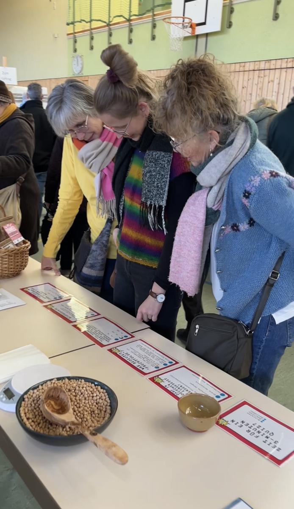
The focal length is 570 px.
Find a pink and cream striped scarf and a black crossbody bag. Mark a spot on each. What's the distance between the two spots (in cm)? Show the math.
Pink and cream striped scarf: at (198, 208), depth ≈ 185.1 cm
Black crossbody bag: at (228, 335), depth ≈ 184.8 cm
Gap across the image ≈ 41.7 cm
Depth gap = 185.1 - 184.8 = 0.3 cm
Total distance = sqrt(gap across the image^2 + depth gap^2) = sqrt(41.7^2 + 0.3^2) = 41.7 cm
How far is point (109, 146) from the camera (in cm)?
236.4
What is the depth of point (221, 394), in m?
1.694
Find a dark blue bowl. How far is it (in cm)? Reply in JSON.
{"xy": [68, 437], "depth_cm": 144.0}
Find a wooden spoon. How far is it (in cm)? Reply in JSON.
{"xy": [66, 417], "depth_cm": 148.7}
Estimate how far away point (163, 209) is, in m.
2.020
